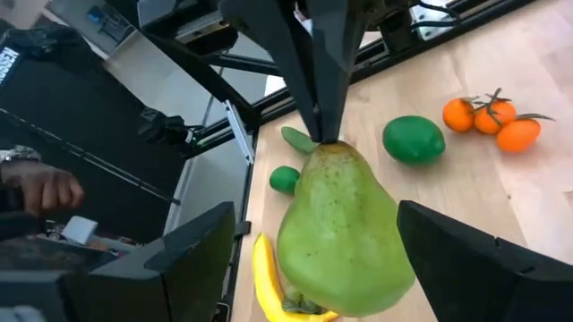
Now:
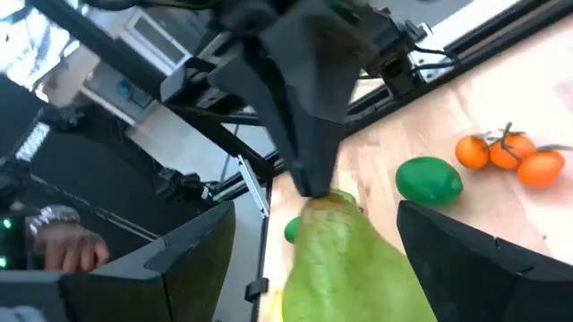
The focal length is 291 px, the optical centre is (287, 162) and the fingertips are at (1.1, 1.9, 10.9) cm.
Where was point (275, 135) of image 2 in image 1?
[290, 79]
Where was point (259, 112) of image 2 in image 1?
[274, 51]
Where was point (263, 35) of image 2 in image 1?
out of view
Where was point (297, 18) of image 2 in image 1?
out of view
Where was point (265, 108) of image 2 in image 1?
[283, 51]
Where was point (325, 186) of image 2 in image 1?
[336, 133]
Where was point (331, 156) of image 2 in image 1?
[341, 105]
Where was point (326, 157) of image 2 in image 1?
[339, 105]
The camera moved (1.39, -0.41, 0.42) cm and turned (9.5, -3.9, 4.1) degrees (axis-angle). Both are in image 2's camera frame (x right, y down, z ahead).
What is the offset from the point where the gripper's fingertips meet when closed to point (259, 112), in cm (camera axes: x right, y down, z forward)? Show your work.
In image 1: (274, 51)
Lens distortion: small
With the camera's turn undone = (274, 51) rotated by (-9.5, 3.9, -4.1) degrees = (288, 104)
Disparity in x = 288 - 259 = 29 px
Pixels from centre = 288 - 287 = 1 px
Depth = (focal length · move right - pixels from centre · move ahead) / disparity = (291 · 1.39 - 1 · 0.42) / 29 = (404.49 - 0.42) / 29 = 404.07 / 29 = 13.9 cm
Right of the camera = (x - centre x) · depth / focal length = (259 - 287) · 13.9 / 291 = -1.3 cm
Down from the camera = (y - centre y) · depth / focal length = (112 - 162) · 13.9 / 291 = -2.4 cm
Offset = (right, down, depth) - fingertips = (-1.3, -2.4, 13.9) - (1.1, 1.9, 10.9) = (-2.4, -4.3, 3.0) cm
Between the fingers? no
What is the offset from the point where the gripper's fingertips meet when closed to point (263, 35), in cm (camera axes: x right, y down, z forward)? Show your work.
In image 1: out of view, so can't triangulate
Estimated depth ≈ 12.7 cm
Right of the camera = (x - centre x) · depth / focal length = (263 - 287) · 12.7 / 291 = -1.0 cm
Down from the camera = (y - centre y) · depth / focal length = (35 - 162) · 12.7 / 291 = -5.5 cm
Offset = (right, down, depth) - fingertips = (-1.0, -5.5, 12.7) - (1.1, 1.9, 10.9) = (-2.1, -7.4, 1.8) cm
Between the fingers? no
